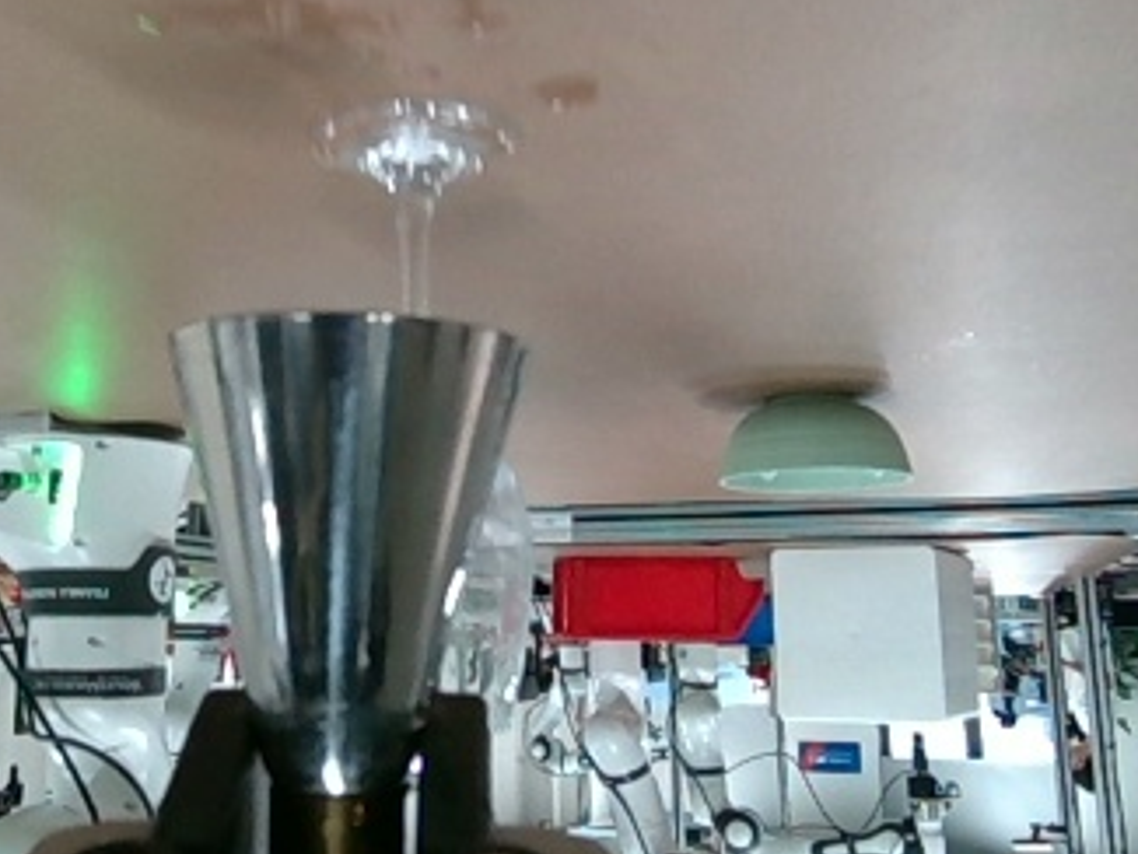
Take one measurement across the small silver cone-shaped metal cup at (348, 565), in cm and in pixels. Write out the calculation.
Actual span ≈ 5.0 cm
Opposite edges: (348, 313), (348, 792)
Span in pixels = 792 - 313 = 479 px
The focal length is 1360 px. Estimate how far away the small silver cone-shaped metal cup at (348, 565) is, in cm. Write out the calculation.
Depth = focal length × actual span / span in pixels = 1360 × 5.0 / 479 = 14.2 cm
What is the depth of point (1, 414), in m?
1.053
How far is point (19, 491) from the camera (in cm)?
108.5
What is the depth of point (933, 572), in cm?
225.9
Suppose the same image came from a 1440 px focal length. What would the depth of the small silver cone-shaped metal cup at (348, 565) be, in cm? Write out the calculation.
Depth = focal length × actual span / span in pixels = 1440 × 5.0 / 479 = 15.0 cm
